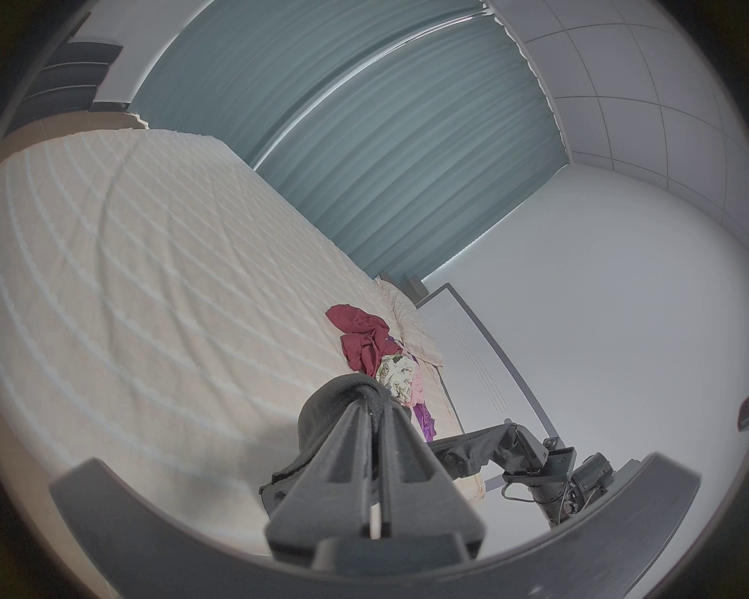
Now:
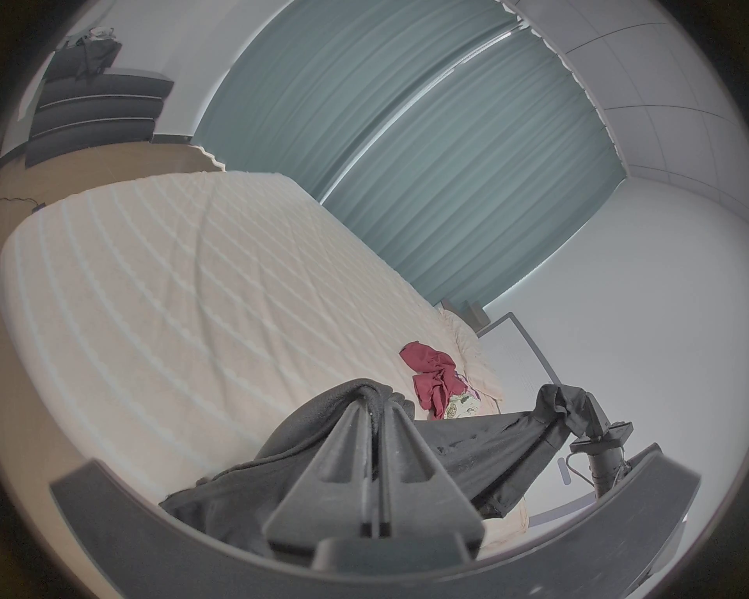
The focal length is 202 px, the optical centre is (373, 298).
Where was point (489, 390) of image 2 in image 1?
[429, 356]
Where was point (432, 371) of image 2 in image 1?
[362, 332]
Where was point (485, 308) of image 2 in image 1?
[423, 280]
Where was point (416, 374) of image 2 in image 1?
[344, 335]
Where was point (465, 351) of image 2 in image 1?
[401, 318]
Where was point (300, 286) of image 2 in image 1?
[212, 236]
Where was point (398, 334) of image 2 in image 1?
[326, 295]
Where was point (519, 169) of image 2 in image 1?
[460, 145]
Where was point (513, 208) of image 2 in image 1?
[451, 182]
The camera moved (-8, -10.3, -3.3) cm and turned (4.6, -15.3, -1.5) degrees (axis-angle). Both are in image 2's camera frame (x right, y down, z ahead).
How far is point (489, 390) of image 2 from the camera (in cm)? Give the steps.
Same point in image 1: (429, 356)
Lens distortion: too large to triangulate
Depth ≈ 111.7 cm
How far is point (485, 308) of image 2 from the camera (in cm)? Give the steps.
Same point in image 1: (423, 280)
Lens distortion: too large to triangulate
Depth ≈ 188.4 cm
